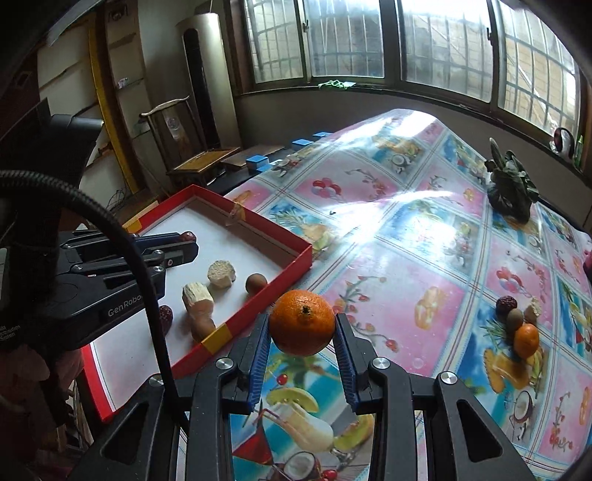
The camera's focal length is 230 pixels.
> I'd like to know which is nearer the camera: the table at (389, 266) or pixel (366, 211). Tell me briefly.
The table at (389, 266), I think.
> what depth is pixel (143, 336) at
Tell me briefly.
Approximately 184 millimetres.
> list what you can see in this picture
there's a black gripper holding an orange, another robot arm, a red-edged tray with small items in it, a patterned table cover, more small items on the table, a chair and some windows.
> How much distance separates the camera from pixel (348, 331)? Tell me briefly.
About 99 millimetres from the camera.
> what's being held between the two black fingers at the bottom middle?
an orange citrus fruit
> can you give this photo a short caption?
a robot gripper holds up an orange fruit over a table with a colourful fruit-print cover.
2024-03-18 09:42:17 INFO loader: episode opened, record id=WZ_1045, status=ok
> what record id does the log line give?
the record id in the log line is WZ_1045.
> closest to cam between pixel (175, 281) and the orange at (302, 322)? Tell me briefly.
The orange at (302, 322), it seems.
